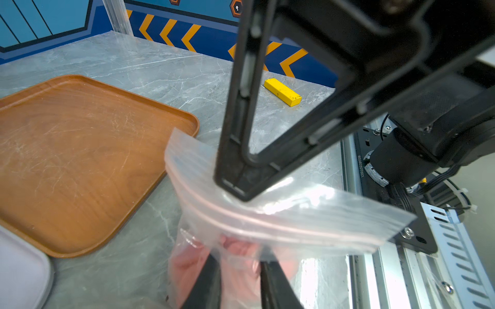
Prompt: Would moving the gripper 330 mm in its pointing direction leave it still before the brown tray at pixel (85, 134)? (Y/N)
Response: N

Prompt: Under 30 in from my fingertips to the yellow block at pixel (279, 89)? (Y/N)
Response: Y

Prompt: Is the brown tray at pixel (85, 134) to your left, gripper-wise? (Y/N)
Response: Y

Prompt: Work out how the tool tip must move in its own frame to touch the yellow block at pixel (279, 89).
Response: 81 mm to the right, 31 mm up and 332 mm forward

